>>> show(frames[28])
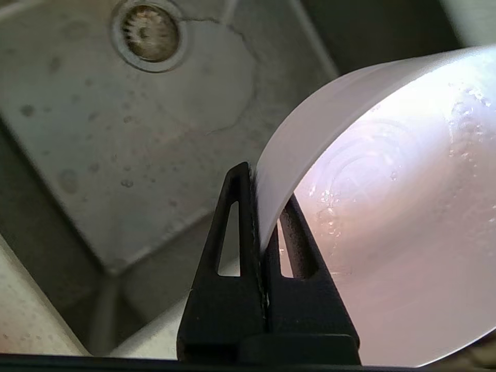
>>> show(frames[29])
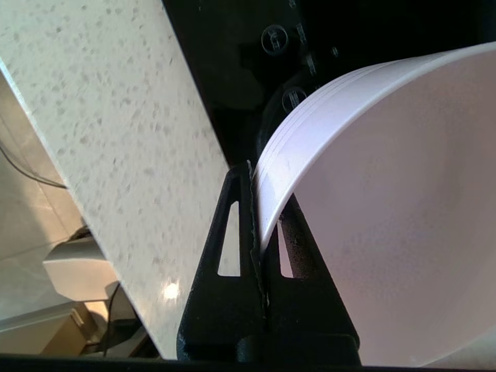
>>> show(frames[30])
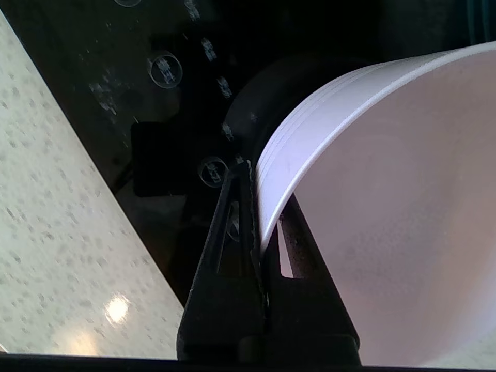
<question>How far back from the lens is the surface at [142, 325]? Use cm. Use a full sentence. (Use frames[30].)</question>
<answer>By my estimate, the surface at [142, 325] is 18.2 cm from the camera.</answer>
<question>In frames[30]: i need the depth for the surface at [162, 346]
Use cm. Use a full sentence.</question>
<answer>Along the camera's viewing axis, the surface at [162, 346] is 18.7 cm out.</answer>
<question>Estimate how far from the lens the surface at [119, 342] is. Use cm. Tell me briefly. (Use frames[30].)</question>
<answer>The surface at [119, 342] is at a depth of 18.1 cm.</answer>
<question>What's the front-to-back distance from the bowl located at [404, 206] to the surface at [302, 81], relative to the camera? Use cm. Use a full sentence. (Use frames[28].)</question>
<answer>The front-to-back separation from the bowl located at [404, 206] back to the surface at [302, 81] is 37.1 cm.</answer>
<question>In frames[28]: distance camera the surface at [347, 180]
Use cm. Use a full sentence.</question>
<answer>The surface at [347, 180] has a depth from the camera of 18.3 cm.</answer>
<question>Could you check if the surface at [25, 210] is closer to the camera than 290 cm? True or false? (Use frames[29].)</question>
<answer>true</answer>
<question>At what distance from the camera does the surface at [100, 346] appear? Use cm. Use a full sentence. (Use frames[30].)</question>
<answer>The estimated depth of the surface at [100, 346] from the camera is 17.9 cm.</answer>
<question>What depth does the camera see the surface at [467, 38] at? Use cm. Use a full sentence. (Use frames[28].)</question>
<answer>From the lens, the surface at [467, 38] is about 40.7 cm away.</answer>
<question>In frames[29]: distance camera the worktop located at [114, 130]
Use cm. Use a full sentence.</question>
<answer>The distance between the lens and the worktop located at [114, 130] is 19.1 cm.</answer>
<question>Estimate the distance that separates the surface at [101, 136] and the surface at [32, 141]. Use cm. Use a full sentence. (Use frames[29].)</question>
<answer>The surface at [32, 141] lies at a distance from the surface at [101, 136] of about 112.5 cm.</answer>
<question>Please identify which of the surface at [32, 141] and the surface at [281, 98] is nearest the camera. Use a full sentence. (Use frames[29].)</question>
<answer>Comparing the surface at [32, 141] and the surface at [281, 98], the smaller distance from the camera belongs to the surface at [281, 98].</answer>
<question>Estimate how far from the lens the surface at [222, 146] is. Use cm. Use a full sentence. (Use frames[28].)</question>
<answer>Looking through the camera, the surface at [222, 146] is about 51.6 cm away.</answer>
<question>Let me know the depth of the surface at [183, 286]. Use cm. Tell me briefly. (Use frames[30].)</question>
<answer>The surface at [183, 286] is at a depth of 17.8 cm.</answer>
